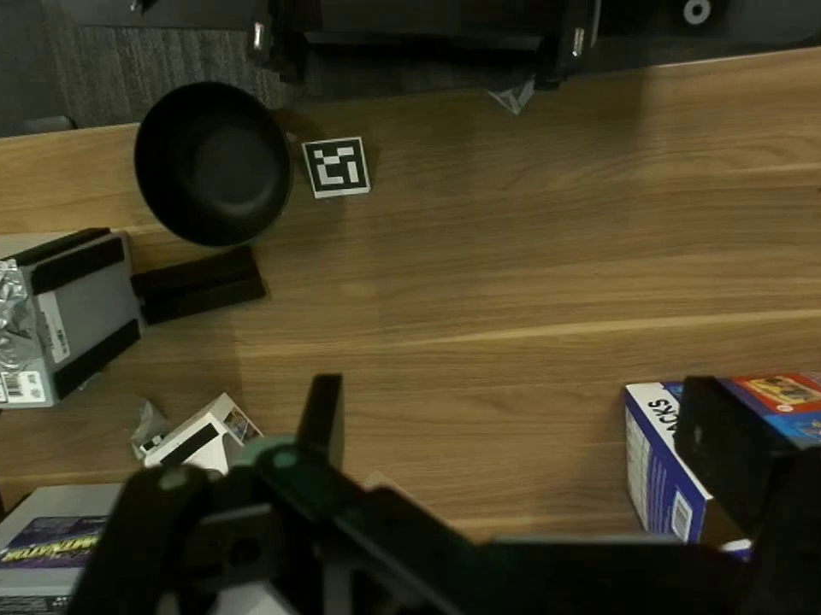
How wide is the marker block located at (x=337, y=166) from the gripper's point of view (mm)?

Something like 70mm.

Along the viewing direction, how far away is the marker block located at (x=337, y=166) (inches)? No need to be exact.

Depth: 28in.

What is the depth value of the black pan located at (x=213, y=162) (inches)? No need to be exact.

About 29in from the camera.

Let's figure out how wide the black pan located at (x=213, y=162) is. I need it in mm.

I'd put it at 174mm.

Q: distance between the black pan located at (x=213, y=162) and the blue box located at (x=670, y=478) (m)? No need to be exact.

Around 0.62m.

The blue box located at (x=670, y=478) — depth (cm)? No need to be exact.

It's roughly 66cm from the lens.

